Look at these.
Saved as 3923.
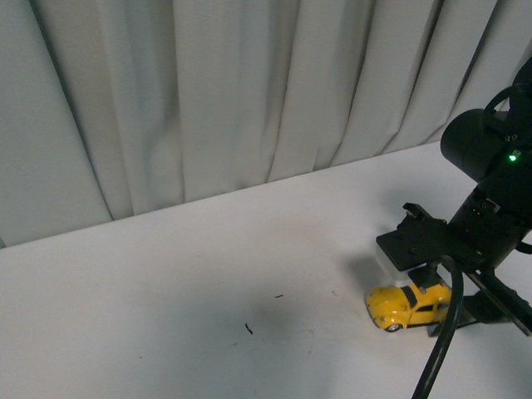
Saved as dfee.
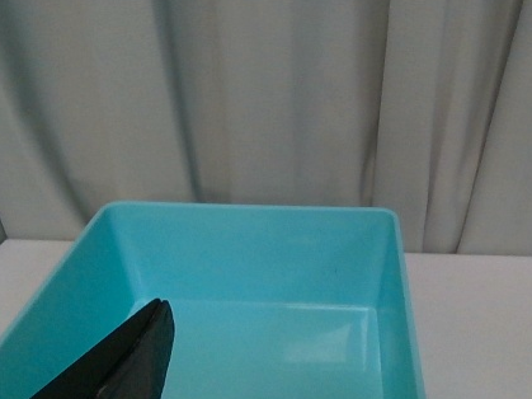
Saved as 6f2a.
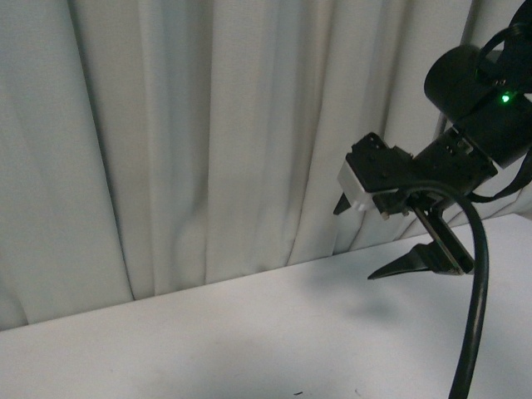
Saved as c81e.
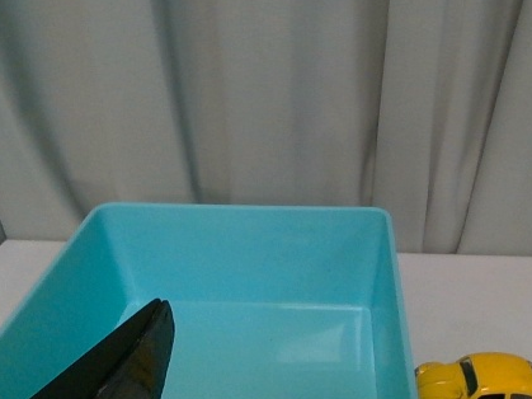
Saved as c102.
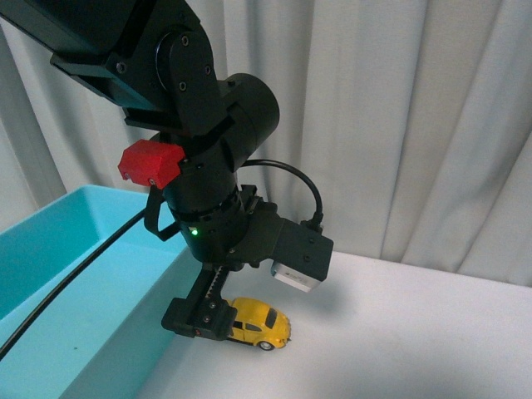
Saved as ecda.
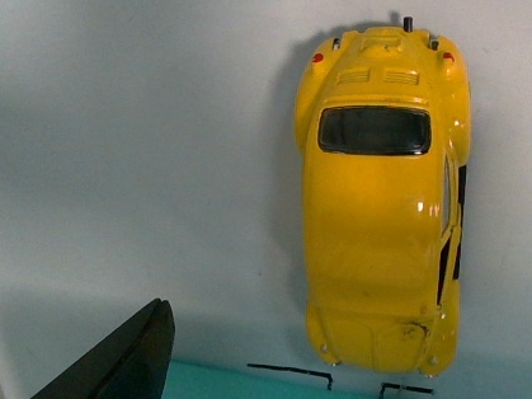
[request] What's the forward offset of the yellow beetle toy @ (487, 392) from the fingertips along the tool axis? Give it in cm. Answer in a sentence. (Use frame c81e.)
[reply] The approach depth from the fingertips to the yellow beetle toy @ (487, 392) is about 15.0 centimeters.
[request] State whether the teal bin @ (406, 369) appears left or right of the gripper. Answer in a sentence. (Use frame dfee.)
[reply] With respect to the fingers, the teal bin @ (406, 369) is located on the right.
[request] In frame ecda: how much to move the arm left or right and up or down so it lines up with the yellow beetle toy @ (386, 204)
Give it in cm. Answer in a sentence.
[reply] The gripper is lined up with the yellow beetle toy @ (386, 204) once it moves 0.5 centimeters to the right and 1.2 centimeters up.
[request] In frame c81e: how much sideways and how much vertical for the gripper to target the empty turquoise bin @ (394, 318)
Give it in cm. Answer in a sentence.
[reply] Before approaching the empty turquoise bin @ (394, 318), the arm must first move 3.6 centimeters to the right and 15.8 centimeters down.
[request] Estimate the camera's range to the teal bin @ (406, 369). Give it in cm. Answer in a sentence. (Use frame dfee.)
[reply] The estimated depth of the teal bin @ (406, 369) from the camera is 28.7 centimeters.
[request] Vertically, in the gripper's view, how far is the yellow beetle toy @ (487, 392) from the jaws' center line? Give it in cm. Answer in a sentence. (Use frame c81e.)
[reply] In end-effector coordinates, the vertical delta from the gripper's pointing axis to the yellow beetle toy @ (487, 392) is 21.4 centimeters down.
